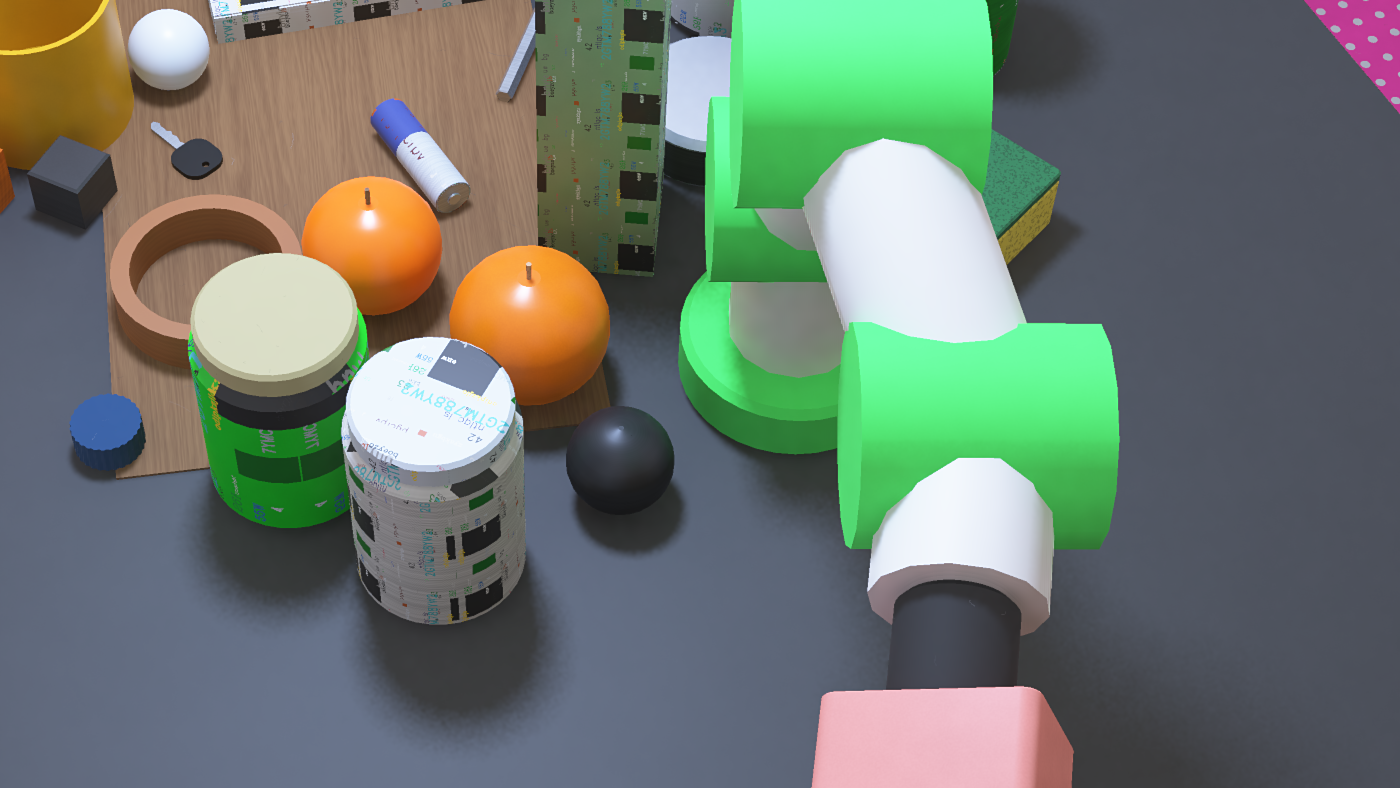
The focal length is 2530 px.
depth from camera for the battery at (420,155)
Report lengths in mm.
1315 mm or so.

Estimate the distance between the camera and the jar at (435,480). Report lengths in mm.
It's 1077 mm away.

Could you estimate how far the cap at (107,432) is from the camera (mm)?
It's 1205 mm away.

